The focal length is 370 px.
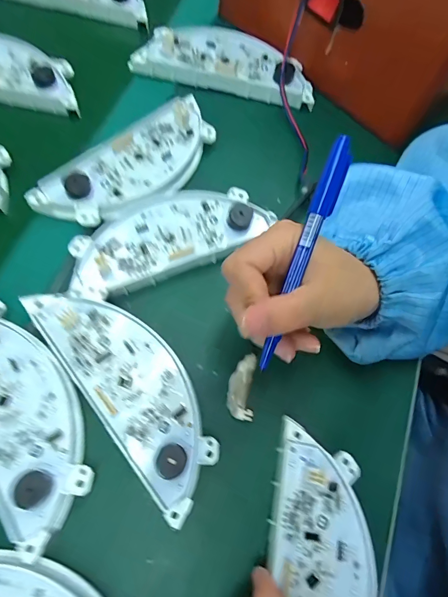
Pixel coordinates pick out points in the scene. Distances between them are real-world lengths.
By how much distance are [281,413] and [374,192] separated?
174mm

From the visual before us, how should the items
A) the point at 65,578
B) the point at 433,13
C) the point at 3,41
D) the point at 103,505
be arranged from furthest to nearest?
the point at 3,41 → the point at 433,13 → the point at 103,505 → the point at 65,578

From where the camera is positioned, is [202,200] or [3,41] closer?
[202,200]

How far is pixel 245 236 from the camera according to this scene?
1.029ft

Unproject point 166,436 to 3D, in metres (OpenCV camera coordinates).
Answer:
(-0.039, 0.093, 0.246)

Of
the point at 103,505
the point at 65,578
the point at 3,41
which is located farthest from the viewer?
the point at 3,41

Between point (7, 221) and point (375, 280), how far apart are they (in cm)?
32.3

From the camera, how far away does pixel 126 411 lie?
0.814 feet

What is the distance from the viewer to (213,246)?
1.007 feet

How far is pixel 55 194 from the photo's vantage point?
304 mm

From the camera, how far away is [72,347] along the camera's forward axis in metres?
0.257

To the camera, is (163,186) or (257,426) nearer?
(257,426)

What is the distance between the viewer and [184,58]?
0.385m

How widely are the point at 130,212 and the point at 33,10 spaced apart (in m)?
0.319

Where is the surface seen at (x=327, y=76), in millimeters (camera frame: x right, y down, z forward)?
(107, -229, 387)

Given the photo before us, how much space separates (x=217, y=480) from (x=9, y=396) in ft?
0.500

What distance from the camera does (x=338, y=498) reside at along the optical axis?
0.237 metres

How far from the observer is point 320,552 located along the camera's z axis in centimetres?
22.4

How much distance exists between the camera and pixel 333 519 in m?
0.232

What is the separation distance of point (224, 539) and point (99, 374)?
0.466ft

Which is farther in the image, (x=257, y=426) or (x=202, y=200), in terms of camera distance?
(x=202, y=200)

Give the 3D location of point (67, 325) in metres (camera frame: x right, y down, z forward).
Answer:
(-0.110, 0.019, 0.261)

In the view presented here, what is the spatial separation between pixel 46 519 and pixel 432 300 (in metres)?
0.271
